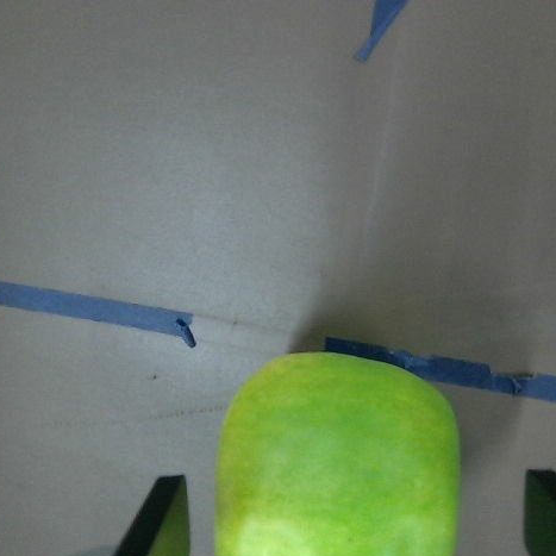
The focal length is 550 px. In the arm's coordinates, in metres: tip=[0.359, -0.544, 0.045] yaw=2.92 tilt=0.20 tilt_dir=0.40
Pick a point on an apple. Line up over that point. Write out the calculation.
Apple: at (339, 457)
Where the gripper would land: (352, 485)
Gap right in the picture ≈ -0.001 m
Gap up in the picture ≈ 0.019 m
Picture right, in the arm's axes = (cos(yaw), sin(yaw)) = (cos(2.92), sin(2.92)) = (-0.976, 0.220)
Picture up, in the arm's axes = (-sin(yaw), cos(yaw)) = (-0.220, -0.976)
Move = gap right · picture right + gap up · picture up = -0.001 · (-0.976, 0.220) + 0.019 · (-0.220, -0.976) = (-0.003, -0.019) m
Target = tip + move = (0.359, -0.544) + (-0.003, -0.019) = (0.356, -0.563) m
Distance to move = √((-0.003)² + (-0.019)²) = 0.019 m
Lined up before the move (within 0.02 m)? 0.019 < 0.02, so yes
